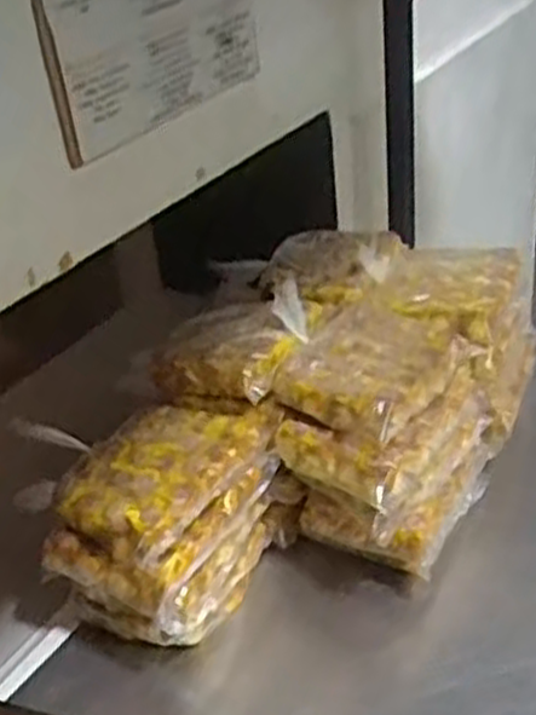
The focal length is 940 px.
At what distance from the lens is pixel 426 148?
152.5 cm

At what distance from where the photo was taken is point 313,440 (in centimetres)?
74.1

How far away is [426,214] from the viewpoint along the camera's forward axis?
5.533 ft

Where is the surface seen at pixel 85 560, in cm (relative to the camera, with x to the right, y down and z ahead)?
(-13.4, 15.0, 68.5)

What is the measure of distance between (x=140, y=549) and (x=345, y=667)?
19.7 centimetres

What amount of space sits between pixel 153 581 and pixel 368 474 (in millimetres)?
179

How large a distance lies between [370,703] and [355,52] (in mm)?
698

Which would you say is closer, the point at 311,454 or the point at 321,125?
the point at 311,454

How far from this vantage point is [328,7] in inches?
39.32

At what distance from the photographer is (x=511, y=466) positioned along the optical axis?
90.0 centimetres

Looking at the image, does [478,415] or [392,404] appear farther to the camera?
[478,415]

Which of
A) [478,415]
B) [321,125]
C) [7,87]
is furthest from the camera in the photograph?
[321,125]

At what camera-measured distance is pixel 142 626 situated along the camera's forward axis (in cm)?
71.3

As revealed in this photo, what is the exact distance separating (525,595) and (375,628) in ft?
0.404

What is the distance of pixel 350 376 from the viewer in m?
0.750

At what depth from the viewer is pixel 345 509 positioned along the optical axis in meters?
0.750

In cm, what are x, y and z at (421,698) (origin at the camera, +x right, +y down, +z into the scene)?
(11.3, 25.1, 67.3)

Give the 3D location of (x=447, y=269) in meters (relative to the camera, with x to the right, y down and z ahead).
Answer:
(0.168, -0.082, 0.896)

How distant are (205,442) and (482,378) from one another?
261 mm

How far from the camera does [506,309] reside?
0.856m

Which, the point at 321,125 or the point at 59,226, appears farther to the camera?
the point at 321,125

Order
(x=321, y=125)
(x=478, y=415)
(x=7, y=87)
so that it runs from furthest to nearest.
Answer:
1. (x=321, y=125)
2. (x=478, y=415)
3. (x=7, y=87)

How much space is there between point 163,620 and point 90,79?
40.8 cm
